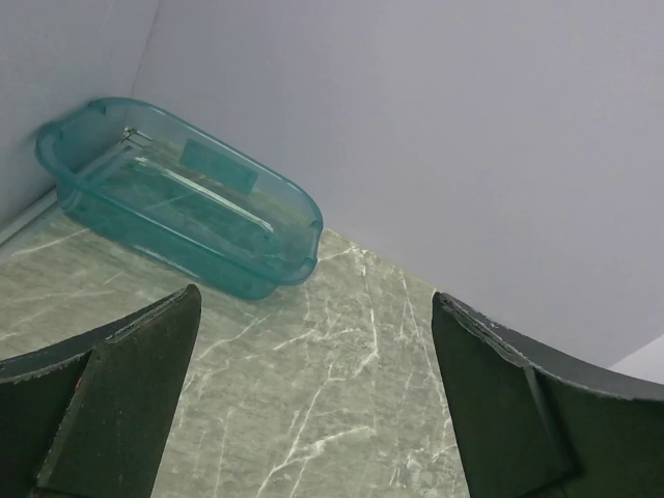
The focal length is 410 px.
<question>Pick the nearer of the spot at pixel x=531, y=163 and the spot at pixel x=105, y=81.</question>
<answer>the spot at pixel x=105, y=81</answer>
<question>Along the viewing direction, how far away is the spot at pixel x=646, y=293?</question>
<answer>approximately 83.9 centimeters</answer>
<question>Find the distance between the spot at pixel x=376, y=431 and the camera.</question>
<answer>approximately 52.3 centimeters</answer>
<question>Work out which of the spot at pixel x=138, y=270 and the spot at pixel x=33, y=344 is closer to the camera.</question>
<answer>the spot at pixel x=33, y=344</answer>
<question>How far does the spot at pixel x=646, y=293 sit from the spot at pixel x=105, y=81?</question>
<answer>approximately 106.8 centimeters</answer>
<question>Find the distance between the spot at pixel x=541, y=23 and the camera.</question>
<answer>approximately 57.8 centimeters</answer>
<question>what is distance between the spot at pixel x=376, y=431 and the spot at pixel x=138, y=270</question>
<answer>approximately 36.5 centimeters</answer>
